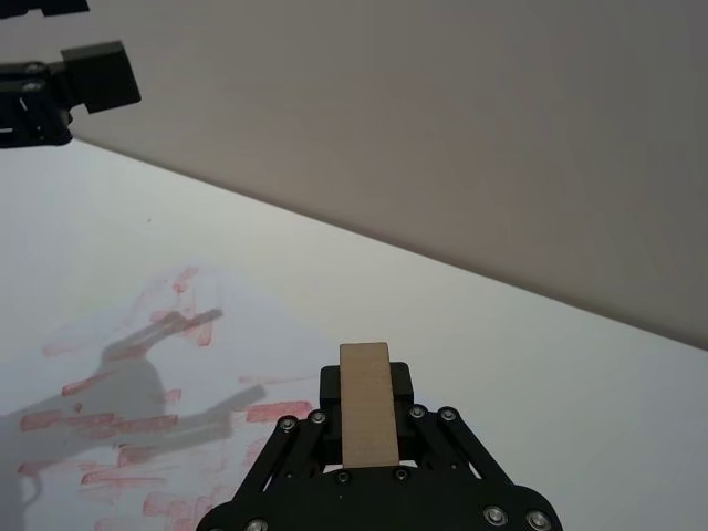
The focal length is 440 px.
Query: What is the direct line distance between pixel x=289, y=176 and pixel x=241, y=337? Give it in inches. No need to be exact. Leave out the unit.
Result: 8
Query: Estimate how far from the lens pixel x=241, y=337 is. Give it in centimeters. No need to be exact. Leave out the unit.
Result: 32
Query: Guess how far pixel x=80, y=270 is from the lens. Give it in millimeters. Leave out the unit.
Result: 366
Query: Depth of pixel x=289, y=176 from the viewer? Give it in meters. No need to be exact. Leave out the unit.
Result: 0.46
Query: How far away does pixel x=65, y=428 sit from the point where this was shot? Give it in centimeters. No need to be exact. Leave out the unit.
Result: 26
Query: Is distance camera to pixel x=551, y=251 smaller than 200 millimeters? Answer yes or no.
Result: no
